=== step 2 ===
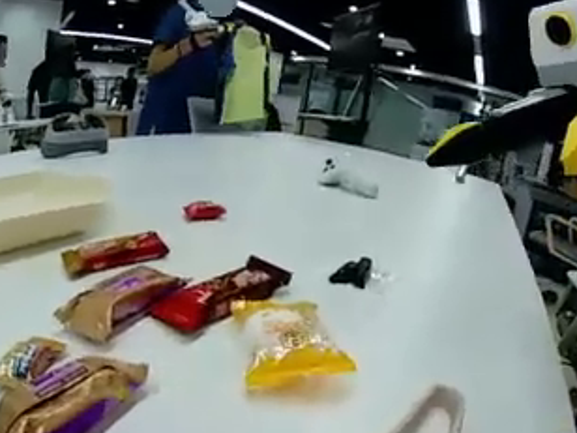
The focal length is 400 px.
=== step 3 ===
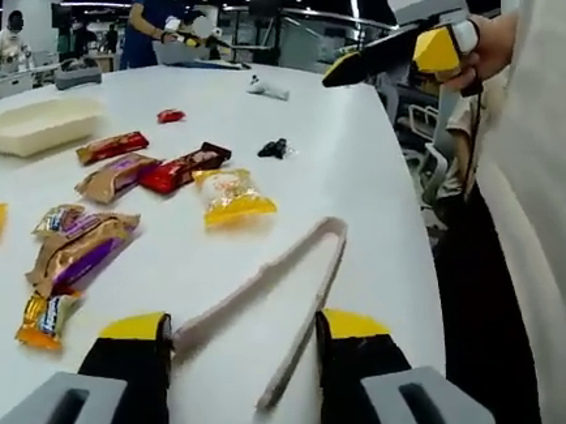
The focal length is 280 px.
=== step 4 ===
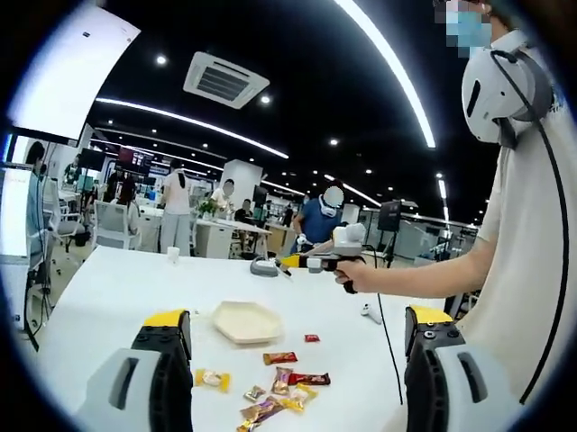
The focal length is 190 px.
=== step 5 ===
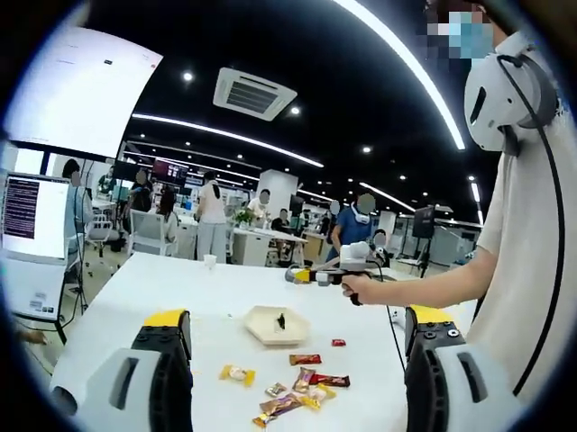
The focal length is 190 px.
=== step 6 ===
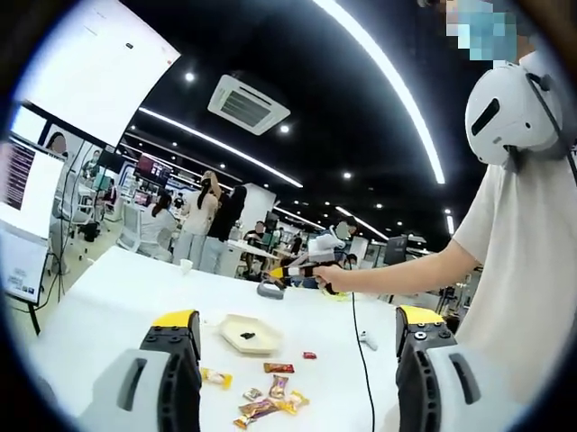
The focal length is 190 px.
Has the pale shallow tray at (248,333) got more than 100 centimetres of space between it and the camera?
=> No.
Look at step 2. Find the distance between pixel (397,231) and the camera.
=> 47.6 centimetres.
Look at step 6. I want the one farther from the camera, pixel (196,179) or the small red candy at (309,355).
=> Pixel (196,179).
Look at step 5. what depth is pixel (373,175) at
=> 465.8 centimetres.
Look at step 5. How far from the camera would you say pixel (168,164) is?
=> 235.1 centimetres.
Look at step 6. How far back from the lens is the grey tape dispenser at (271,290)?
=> 106.8 centimetres.
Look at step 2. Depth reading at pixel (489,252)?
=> 45.9 centimetres.
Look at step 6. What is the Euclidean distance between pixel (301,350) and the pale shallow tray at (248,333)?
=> 18.7 centimetres.
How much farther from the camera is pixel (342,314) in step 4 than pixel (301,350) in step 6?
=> 16.4 centimetres.
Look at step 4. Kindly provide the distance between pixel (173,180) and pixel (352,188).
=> 481.5 centimetres.
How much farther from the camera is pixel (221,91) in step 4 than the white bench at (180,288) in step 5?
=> 126.7 centimetres.
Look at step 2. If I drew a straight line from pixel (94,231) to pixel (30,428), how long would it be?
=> 27.0 centimetres.
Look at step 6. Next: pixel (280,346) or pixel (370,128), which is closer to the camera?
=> Pixel (280,346).
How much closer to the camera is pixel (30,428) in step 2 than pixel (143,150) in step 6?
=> 446.0 centimetres.
